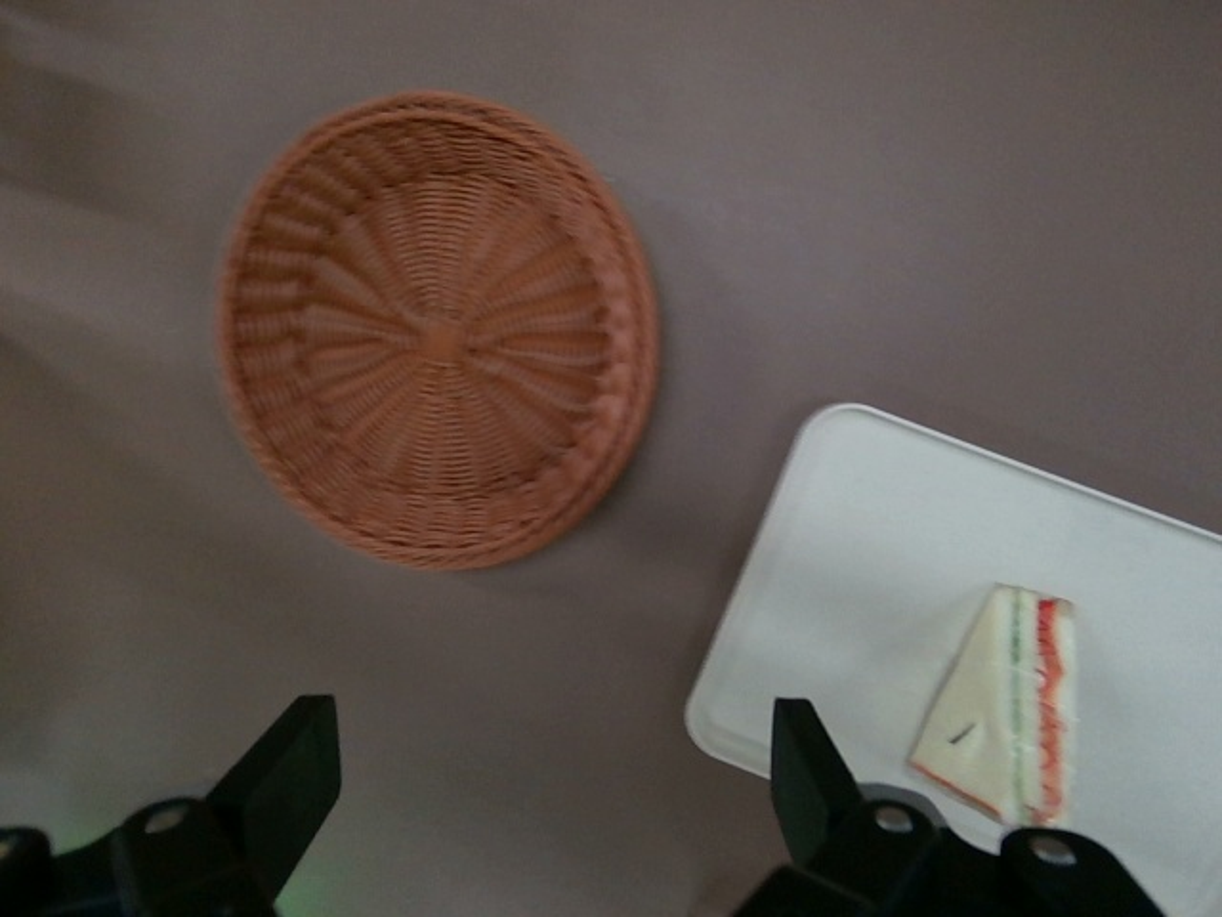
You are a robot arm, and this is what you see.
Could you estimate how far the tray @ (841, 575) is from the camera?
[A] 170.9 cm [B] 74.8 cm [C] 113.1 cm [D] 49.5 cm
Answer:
D
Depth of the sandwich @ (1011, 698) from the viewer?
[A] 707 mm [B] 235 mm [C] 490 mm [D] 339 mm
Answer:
C
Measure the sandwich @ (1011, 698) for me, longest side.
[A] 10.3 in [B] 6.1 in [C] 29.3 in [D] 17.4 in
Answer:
B
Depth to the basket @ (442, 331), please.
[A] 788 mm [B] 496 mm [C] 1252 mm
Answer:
B
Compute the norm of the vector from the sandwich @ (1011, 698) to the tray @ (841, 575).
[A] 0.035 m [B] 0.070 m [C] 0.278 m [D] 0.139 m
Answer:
D
